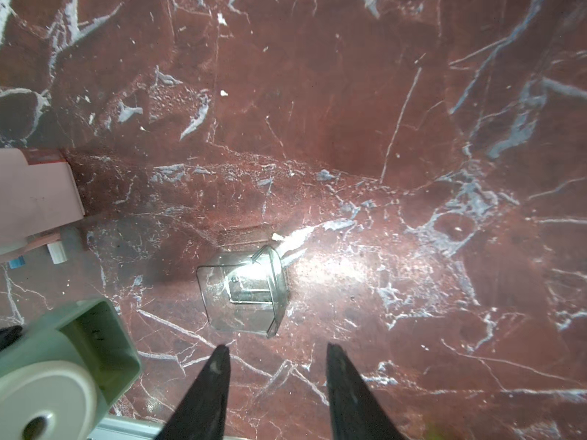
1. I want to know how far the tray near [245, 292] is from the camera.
Roughly 20.4 cm.
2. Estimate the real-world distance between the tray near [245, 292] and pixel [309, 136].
Around 12.5 cm, point to point.
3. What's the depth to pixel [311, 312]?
Pixel [311, 312] sits about 19.5 cm away.
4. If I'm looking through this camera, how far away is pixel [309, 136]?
Looks like 16.1 cm.
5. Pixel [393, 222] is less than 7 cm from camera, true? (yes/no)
No
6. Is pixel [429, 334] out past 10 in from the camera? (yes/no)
No
